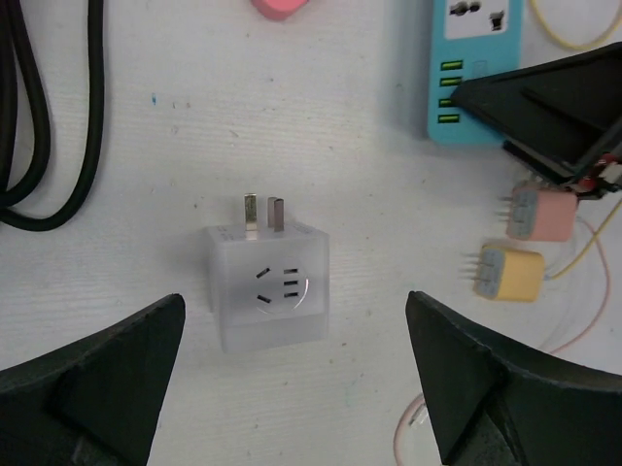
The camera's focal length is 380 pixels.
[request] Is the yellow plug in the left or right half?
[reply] Right.
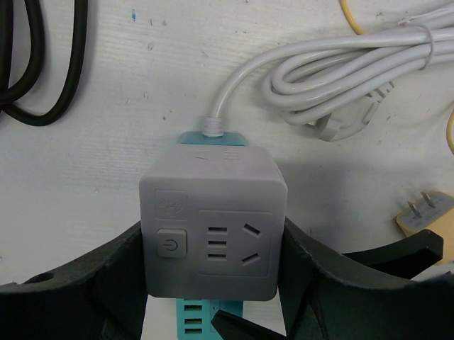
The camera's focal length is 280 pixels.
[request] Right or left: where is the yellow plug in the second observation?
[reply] Right.
